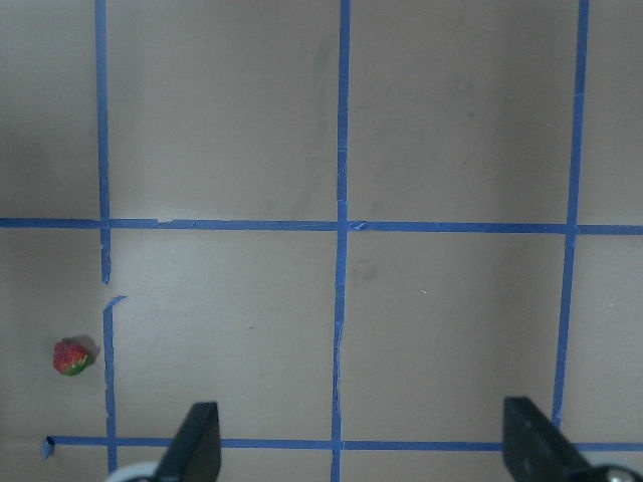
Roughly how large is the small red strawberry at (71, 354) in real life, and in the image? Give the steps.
Actual size ≈ 3.5 cm
Opposite edges: (71, 340), (71, 375)
Size in pixels = 375 - 340 = 35 px
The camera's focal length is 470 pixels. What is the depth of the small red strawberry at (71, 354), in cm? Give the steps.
Distance from the camera = focal length × actual size / size in pixels = 470 × 3.5 / 35 = 47.0 cm
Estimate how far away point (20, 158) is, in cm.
47.4
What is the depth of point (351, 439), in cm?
50.5
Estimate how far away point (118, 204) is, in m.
0.48
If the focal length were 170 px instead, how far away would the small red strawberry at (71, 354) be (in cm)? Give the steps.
Distance from the camera = focal length × actual size / size in pixels = 170 × 3.5 / 35 = 17.0 cm
